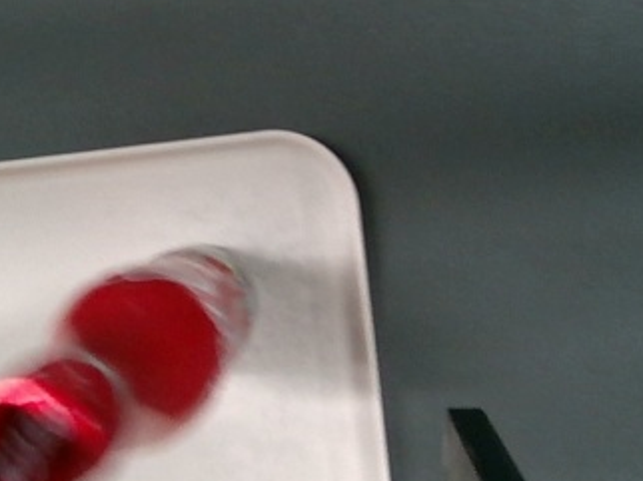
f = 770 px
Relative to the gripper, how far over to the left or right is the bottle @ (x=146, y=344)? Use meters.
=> Roughly 0.019 meters to the left.
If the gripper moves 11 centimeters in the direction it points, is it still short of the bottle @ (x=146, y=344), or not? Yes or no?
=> No.
